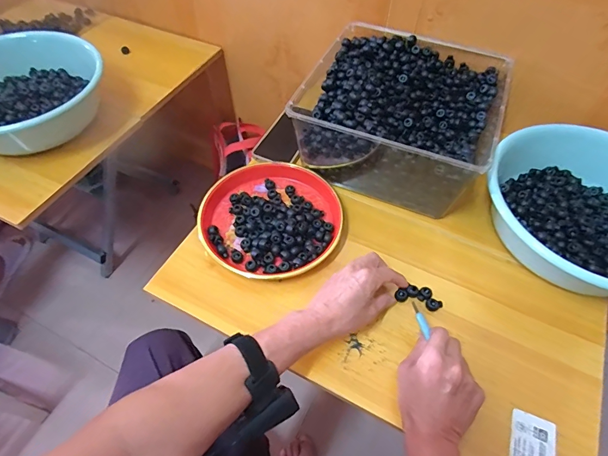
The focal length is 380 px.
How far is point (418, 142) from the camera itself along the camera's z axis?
2.057 feet

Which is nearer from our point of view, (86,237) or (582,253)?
(582,253)

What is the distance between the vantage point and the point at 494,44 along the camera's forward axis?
619 millimetres

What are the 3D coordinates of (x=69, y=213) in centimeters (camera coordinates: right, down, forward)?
(-73.0, -4.5, 119.3)

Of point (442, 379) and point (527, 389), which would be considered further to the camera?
point (527, 389)

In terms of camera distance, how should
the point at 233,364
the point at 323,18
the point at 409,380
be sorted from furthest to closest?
the point at 323,18 → the point at 409,380 → the point at 233,364

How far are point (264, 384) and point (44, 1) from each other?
102.4 cm

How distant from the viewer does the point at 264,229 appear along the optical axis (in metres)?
0.585

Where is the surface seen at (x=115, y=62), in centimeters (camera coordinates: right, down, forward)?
(-40.8, -35.8, 83.0)

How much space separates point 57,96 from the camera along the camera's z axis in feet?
2.249

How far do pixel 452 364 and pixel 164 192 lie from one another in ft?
3.214

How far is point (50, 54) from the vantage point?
733 millimetres

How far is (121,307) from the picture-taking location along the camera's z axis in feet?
3.376

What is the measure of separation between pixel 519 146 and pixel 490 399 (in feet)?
1.201

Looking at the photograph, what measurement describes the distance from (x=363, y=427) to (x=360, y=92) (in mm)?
677

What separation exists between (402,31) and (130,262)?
0.910m

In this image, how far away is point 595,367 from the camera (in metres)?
0.480

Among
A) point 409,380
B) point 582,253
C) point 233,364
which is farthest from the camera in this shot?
point 582,253

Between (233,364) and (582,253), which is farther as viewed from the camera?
(582,253)

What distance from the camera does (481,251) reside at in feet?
1.961

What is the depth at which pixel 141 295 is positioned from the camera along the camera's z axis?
3.448 ft

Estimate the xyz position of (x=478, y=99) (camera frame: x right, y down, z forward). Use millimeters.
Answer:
(282, -208, 620)

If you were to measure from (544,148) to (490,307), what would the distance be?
261mm
